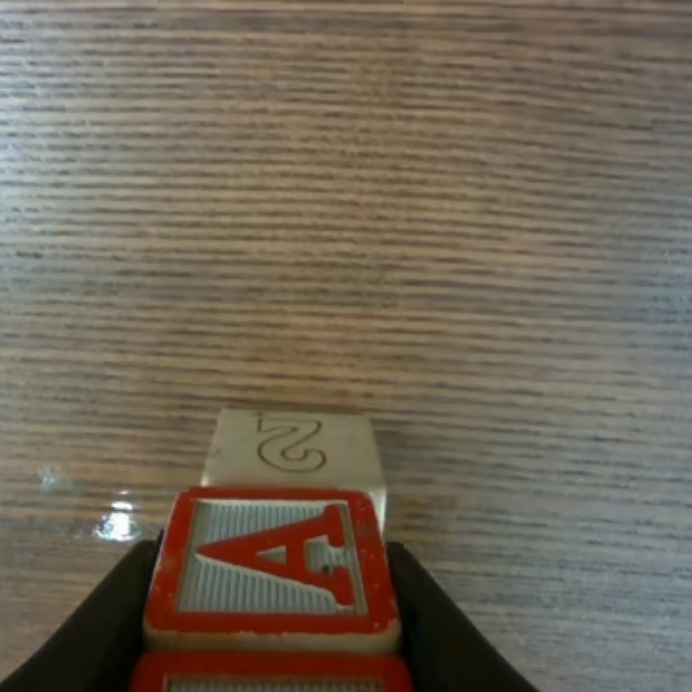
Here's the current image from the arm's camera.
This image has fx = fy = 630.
1. Hey, how wide's the block at [270, 577]? Answer in cm. Just the number.
2.9
